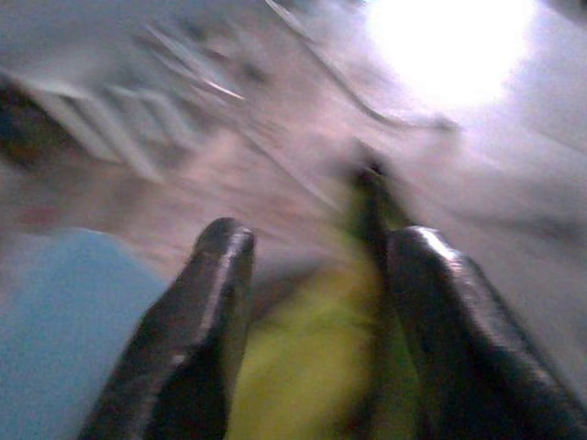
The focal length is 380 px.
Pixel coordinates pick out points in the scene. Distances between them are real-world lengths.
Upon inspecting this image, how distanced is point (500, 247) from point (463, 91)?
0.554 meters

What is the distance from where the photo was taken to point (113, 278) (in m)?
0.337

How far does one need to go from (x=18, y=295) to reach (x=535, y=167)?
40.13 inches

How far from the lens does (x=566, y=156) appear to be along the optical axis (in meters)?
0.875

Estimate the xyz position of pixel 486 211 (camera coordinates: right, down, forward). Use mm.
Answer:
(457, -22, 869)

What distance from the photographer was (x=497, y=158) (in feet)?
3.068

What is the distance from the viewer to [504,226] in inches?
33.05

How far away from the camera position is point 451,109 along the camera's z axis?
1095 millimetres

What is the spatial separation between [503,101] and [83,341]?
115.4 centimetres

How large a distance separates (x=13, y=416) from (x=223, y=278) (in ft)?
0.957

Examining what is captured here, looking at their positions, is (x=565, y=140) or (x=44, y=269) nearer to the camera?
(x=44, y=269)

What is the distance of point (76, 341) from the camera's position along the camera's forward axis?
0.300m

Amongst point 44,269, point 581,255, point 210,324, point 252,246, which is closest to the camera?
point 210,324

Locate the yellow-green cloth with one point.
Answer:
(303,358)

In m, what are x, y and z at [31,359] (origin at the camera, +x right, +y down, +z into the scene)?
(-0.196, 0.104, 0.272)

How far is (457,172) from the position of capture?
0.952m

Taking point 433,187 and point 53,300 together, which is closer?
point 53,300

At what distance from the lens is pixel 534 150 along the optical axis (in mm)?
910
